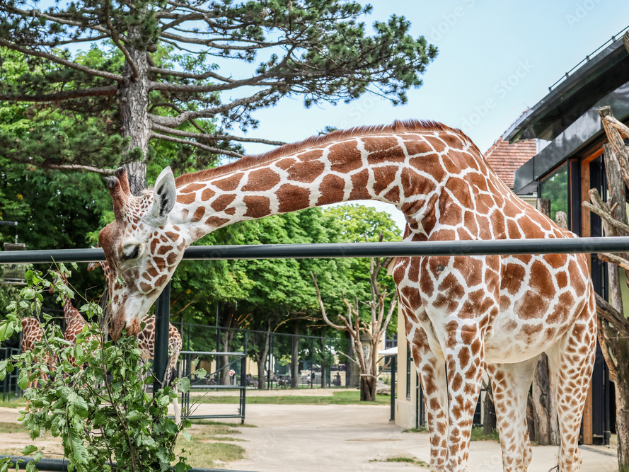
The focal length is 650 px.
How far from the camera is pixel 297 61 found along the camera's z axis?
12636 millimetres

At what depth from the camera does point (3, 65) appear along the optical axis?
22.8 metres

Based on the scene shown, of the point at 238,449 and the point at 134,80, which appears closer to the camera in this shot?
the point at 238,449

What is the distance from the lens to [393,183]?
2661mm

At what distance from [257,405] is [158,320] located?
18.9 metres

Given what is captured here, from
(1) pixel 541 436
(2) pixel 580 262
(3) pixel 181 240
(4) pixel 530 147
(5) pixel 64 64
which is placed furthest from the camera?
(4) pixel 530 147

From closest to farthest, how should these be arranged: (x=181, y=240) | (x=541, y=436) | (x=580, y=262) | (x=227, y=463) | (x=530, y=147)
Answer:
1. (x=181, y=240)
2. (x=580, y=262)
3. (x=227, y=463)
4. (x=541, y=436)
5. (x=530, y=147)

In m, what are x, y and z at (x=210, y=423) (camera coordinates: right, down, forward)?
(-2.12, 3.81, 13.26)

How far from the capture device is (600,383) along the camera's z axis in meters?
9.93

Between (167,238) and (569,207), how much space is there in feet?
31.0

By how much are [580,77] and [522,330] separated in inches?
311

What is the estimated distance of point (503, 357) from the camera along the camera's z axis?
2.76m

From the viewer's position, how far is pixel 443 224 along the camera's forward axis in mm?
2570

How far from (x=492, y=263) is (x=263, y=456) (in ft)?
24.5

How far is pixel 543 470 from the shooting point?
287 inches

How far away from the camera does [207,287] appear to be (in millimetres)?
23585

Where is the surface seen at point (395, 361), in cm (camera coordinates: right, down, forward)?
(211, 330, 1721)

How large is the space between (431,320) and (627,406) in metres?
5.74

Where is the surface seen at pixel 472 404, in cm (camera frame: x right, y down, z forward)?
(58, 62, 242)

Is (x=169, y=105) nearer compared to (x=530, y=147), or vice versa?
(x=169, y=105)

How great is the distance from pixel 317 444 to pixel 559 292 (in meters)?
8.75

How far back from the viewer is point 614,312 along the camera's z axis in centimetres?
713
